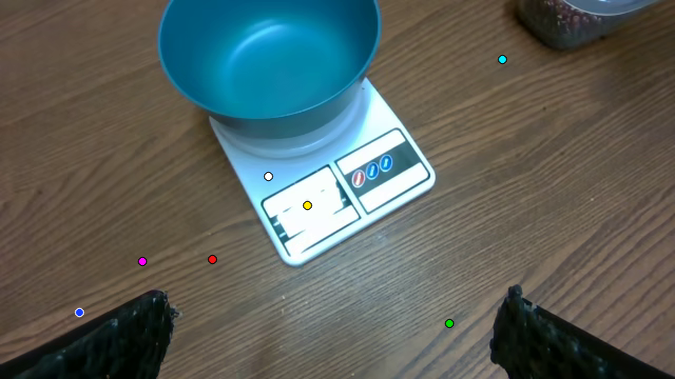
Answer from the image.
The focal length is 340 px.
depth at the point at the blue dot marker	11 in
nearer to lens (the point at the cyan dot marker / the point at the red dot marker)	The point at the red dot marker
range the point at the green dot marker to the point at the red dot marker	8 in
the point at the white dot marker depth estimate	12 in
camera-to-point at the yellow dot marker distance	11 in
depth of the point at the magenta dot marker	12 in
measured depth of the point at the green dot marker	11 in
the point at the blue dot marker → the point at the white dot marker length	8 in
